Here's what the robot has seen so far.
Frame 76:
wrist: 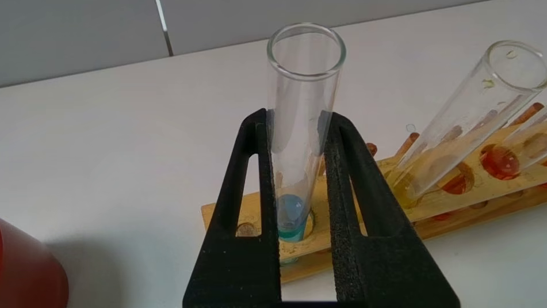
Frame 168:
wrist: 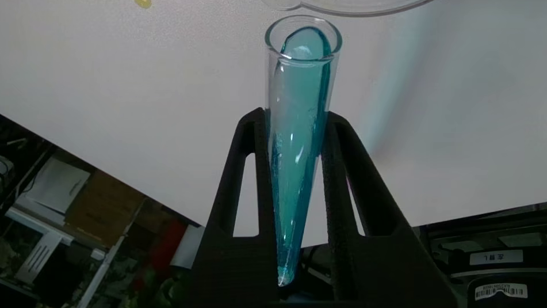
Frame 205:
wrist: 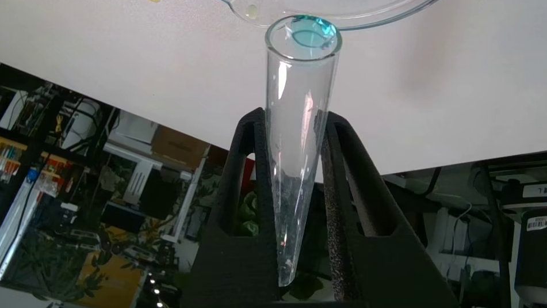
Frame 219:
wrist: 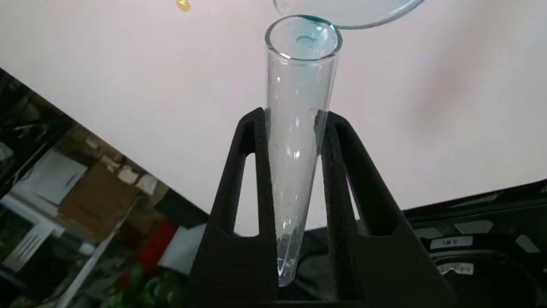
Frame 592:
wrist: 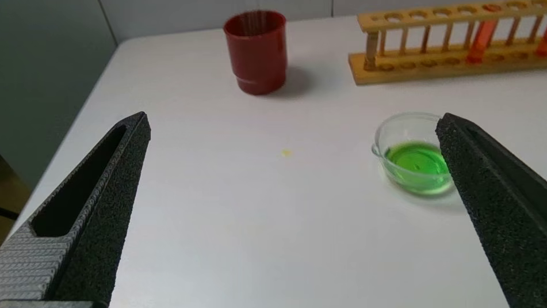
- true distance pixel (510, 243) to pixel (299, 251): 25.6 centimeters.
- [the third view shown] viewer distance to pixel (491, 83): 19.0 centimeters.
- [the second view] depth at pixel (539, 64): 16.0 centimeters.
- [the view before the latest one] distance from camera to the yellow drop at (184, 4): 25.8 centimeters.
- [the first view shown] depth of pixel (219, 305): 7.0 centimeters.
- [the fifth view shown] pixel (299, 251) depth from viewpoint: 33.3 centimeters.
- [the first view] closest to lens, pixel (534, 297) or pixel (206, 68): Pixel (534, 297).
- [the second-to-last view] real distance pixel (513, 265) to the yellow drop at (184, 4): 33.7 centimeters.
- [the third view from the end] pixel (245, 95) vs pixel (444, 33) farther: Pixel (245, 95).
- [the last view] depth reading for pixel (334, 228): 34.5 centimeters.
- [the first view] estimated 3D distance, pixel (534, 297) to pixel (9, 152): 40.0 centimeters.
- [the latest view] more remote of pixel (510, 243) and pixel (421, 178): Pixel (421, 178).
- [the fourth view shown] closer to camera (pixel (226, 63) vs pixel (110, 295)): Pixel (226, 63).
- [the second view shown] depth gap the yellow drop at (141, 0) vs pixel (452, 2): 5.0 centimeters.
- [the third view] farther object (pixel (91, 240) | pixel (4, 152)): Pixel (91, 240).
